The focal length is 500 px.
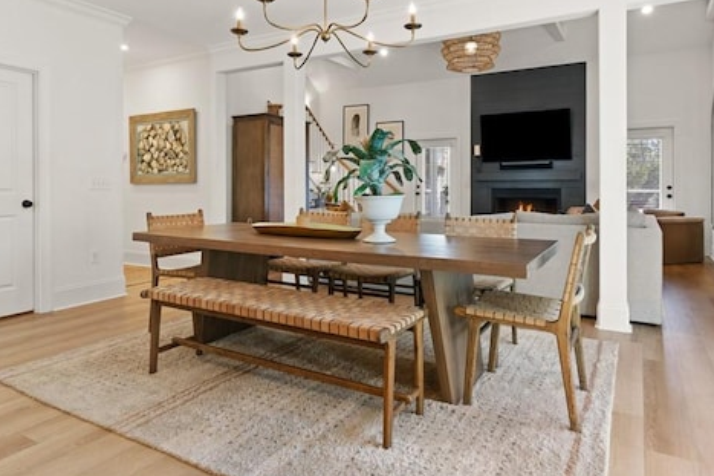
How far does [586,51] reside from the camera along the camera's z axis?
6.80m

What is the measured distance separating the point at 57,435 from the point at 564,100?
23.2ft

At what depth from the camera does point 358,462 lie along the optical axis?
1.80m

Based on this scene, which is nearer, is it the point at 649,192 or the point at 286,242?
the point at 286,242

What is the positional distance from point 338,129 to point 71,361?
676 centimetres

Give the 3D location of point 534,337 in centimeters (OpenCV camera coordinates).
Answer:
(112, 62, 320)

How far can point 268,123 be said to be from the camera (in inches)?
237

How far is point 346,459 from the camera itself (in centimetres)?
182

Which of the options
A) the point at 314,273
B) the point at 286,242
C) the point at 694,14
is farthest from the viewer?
the point at 694,14

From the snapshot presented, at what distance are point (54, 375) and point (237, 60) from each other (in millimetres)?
3693

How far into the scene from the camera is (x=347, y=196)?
713 cm

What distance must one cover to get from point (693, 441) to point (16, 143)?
15.1 feet

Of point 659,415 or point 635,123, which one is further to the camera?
point 635,123

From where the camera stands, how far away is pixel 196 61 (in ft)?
19.0

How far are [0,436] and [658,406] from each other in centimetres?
273

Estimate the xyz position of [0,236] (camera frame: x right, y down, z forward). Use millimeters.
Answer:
(-2690, -18, 3828)

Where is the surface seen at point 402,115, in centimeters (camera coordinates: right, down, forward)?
(78, -207, 835)

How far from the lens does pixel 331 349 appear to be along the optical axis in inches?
117

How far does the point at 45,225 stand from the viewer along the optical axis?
4.05m

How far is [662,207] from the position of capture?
7.11 m

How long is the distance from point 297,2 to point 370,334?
10.4 ft

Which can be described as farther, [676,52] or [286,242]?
[676,52]

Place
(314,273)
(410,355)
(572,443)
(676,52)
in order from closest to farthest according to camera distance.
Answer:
(572,443) → (410,355) → (314,273) → (676,52)
